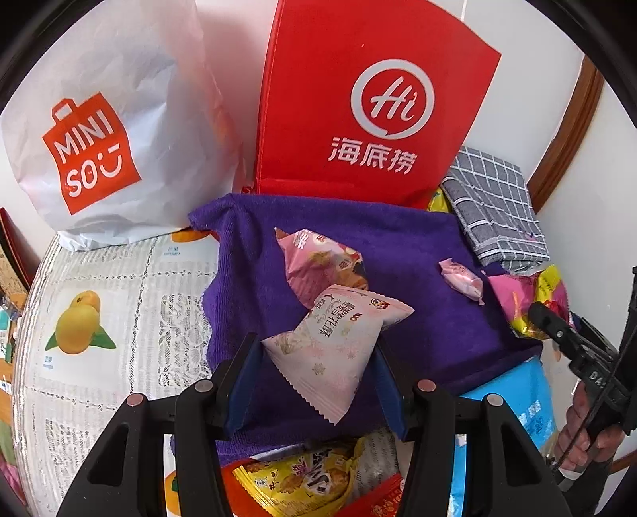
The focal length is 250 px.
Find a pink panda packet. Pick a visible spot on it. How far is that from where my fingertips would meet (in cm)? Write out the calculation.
Where the fingertips would meet: pixel (314, 339), depth ≈ 13.1 cm
Pink panda packet: pixel (318, 262), depth ≈ 16.9 cm
Ahead = object depth - fingertip depth = 16.9 - 13.1 = 3.8 cm
Right of the fingertips ≈ 0.3 cm
Down from the fingertips ≈ -4.4 cm
Straight-line distance = sqrt(ahead^2 + right^2 + down^2) = sqrt(3.8^2 + 0.3^2 + (-4.4)^2) = 5.8 cm
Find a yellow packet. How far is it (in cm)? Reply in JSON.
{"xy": [298, 481], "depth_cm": 9.5}
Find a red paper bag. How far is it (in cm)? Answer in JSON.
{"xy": [370, 107], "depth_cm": 17.6}
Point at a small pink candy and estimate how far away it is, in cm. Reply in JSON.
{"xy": [462, 279], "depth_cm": 23.6}
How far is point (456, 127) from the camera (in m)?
0.197
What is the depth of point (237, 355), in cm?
9.3
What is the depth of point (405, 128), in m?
0.196
